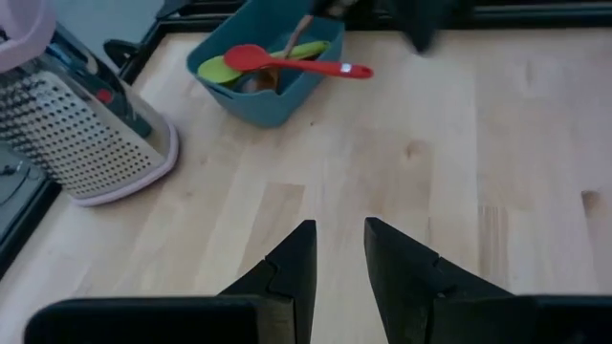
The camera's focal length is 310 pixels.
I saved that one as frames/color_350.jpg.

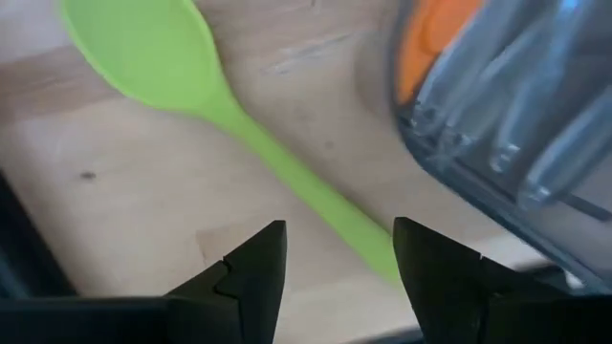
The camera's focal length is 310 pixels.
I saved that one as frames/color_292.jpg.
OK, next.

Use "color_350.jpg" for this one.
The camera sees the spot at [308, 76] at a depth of 15.9 inches.
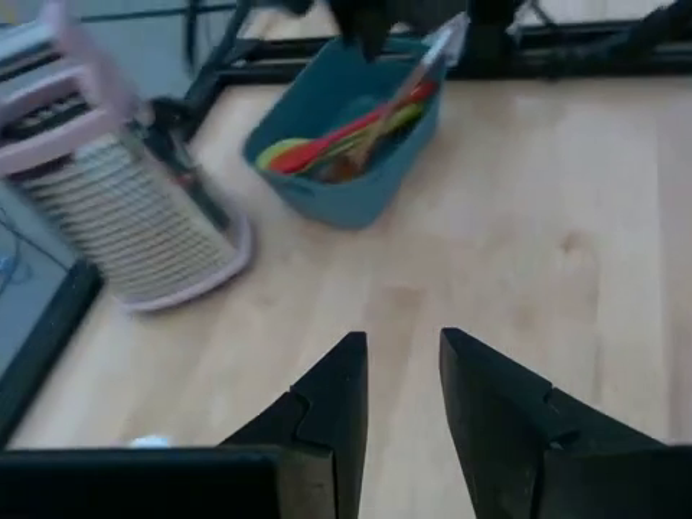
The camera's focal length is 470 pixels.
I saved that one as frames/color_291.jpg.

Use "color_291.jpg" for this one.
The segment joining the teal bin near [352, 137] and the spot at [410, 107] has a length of 2.7 inches.
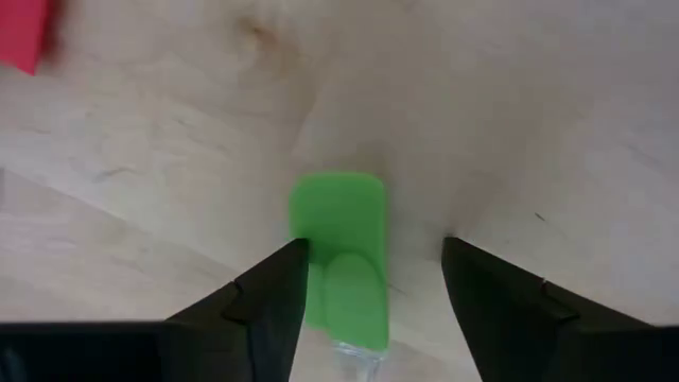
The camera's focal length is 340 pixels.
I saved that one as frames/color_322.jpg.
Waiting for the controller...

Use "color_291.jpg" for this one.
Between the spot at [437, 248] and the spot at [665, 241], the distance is 7.4 inches.
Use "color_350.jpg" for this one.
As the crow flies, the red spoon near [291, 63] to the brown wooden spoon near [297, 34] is 2.1 inches.
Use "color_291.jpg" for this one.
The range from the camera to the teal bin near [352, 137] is 18.6 inches.
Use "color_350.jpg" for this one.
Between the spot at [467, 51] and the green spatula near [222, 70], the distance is 13.3 inches.
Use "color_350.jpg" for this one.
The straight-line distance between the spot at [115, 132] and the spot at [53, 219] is 7.4 inches.
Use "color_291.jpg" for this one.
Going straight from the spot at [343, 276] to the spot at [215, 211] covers 5.3 inches.
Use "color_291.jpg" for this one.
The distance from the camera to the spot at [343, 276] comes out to 17.5 inches.
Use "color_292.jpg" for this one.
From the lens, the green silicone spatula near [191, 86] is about 5.2 inches away.
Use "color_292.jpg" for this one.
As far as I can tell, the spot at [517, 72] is 5.2 inches from the camera.
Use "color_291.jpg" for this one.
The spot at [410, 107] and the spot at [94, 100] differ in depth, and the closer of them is the spot at [94, 100].
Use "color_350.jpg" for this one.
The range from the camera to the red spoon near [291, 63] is 15.5 inches.
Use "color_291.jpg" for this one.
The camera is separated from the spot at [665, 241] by 14.9 inches.
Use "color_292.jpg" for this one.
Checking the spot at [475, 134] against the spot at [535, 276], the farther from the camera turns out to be the spot at [535, 276].
